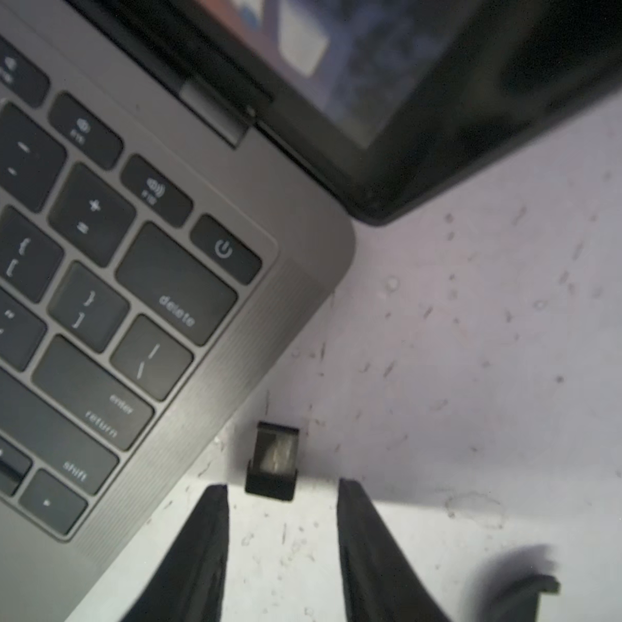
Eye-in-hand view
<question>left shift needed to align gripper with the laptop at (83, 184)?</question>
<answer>Yes</answer>
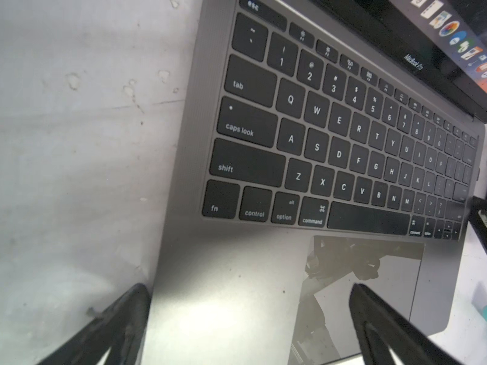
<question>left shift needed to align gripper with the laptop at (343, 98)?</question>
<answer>No</answer>
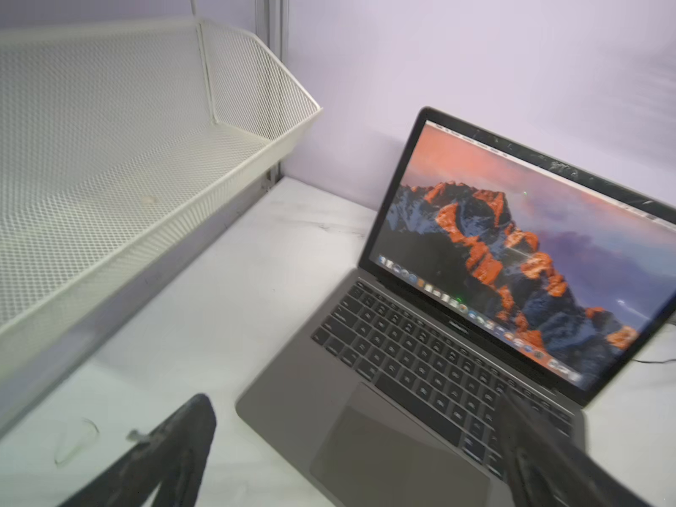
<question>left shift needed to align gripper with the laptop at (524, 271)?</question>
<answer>No</answer>
